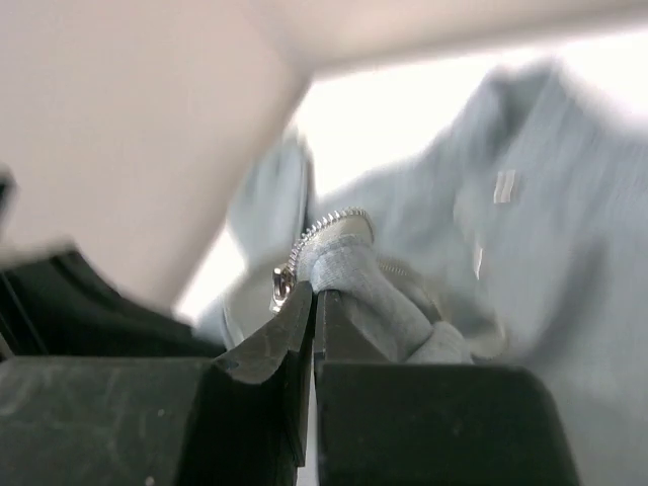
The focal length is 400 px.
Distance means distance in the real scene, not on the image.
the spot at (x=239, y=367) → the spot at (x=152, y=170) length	28 inches
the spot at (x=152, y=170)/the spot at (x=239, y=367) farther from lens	The spot at (x=152, y=170)
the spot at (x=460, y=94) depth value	22 inches
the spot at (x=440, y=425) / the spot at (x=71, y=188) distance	28 inches
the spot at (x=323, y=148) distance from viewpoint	27 inches
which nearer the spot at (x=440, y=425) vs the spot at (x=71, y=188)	The spot at (x=440, y=425)
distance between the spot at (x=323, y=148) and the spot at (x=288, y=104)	9 inches
